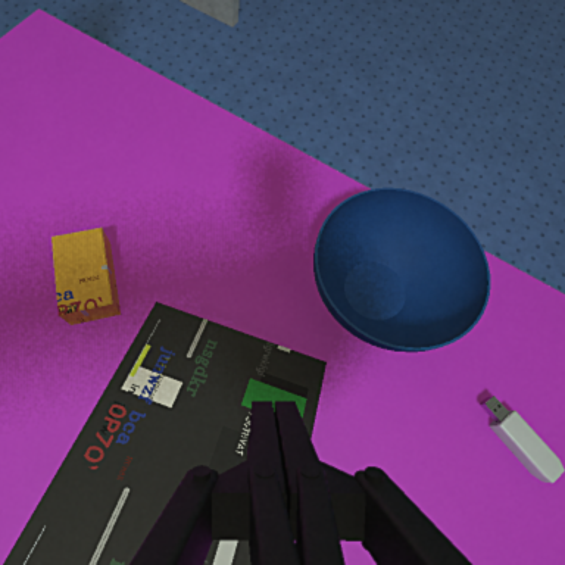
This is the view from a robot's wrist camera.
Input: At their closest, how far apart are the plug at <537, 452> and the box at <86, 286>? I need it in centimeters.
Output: 22.0 centimeters
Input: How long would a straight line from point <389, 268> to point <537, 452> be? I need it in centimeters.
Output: 13.0 centimeters
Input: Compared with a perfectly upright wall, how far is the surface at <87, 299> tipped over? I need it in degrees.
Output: 89 deg
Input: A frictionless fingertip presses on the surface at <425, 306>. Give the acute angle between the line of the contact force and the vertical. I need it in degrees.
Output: 44 deg
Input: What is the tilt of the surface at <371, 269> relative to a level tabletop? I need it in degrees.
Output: 1 deg
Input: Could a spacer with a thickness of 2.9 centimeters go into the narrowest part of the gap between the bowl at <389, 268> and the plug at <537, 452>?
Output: yes
